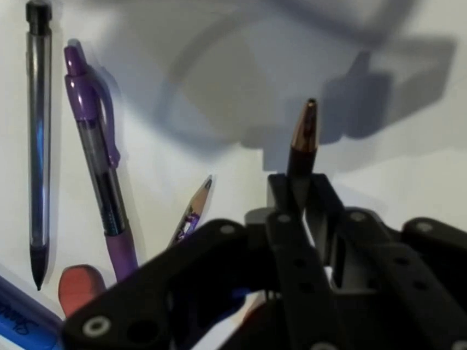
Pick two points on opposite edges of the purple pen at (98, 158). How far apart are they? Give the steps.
True span ≈ 1.4 cm
Edges: (86, 162), (118, 154)
Span in pixels = sqrt((118 - 86)^2 + (162 - 154)^2) = 33 px
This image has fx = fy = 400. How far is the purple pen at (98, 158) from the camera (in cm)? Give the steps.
Depth = focal length * true span / span in pixels = 400 * 1.4 / 33 = 17.0 cm
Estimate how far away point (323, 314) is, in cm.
7.8
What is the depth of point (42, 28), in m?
0.152
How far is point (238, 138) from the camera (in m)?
0.186
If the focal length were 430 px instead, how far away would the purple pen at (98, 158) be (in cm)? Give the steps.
Depth = focal length * true span / span in pixels = 430 * 1.4 / 33 = 18.2 cm
